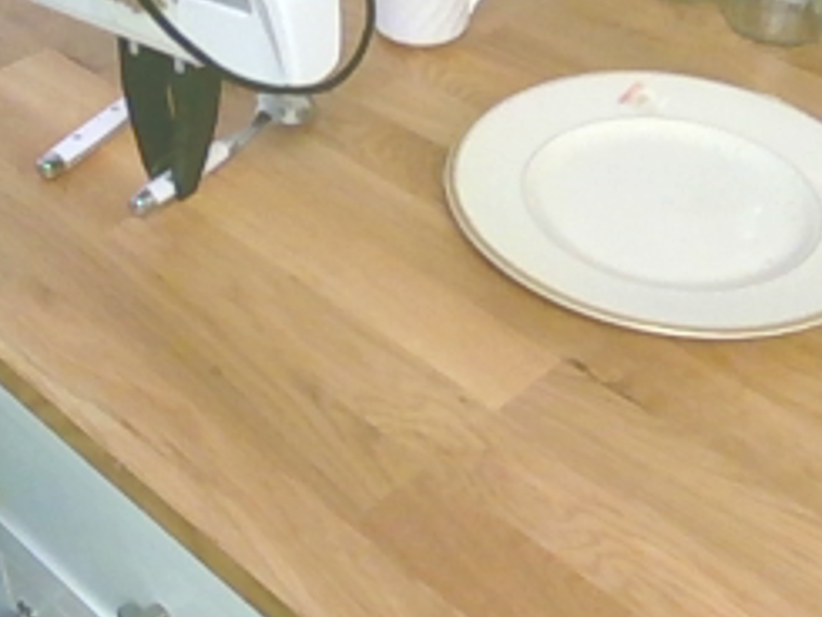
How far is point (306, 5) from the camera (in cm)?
62.4
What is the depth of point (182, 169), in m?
0.736
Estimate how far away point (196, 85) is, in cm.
69.6
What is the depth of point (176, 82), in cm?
70.2
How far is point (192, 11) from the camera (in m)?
0.658
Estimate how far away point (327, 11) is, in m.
0.638
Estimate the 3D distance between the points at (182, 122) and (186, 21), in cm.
6.9
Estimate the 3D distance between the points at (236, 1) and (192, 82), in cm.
6.9
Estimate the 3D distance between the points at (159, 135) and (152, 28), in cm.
7.3
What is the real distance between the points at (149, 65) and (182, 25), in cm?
5.0
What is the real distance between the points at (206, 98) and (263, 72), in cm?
7.2
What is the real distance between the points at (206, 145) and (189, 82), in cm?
5.1
